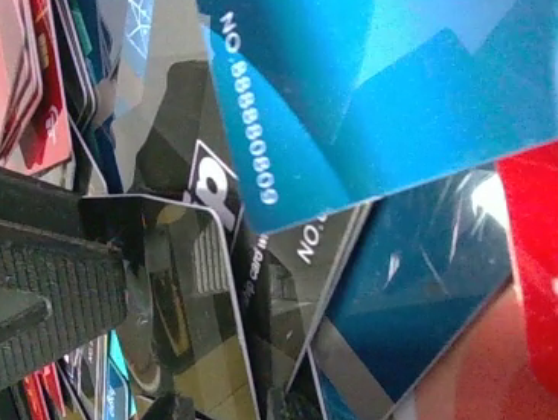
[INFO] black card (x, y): (195,335)
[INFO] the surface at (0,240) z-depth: 4 in
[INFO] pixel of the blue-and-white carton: No blue-and-white carton in this image
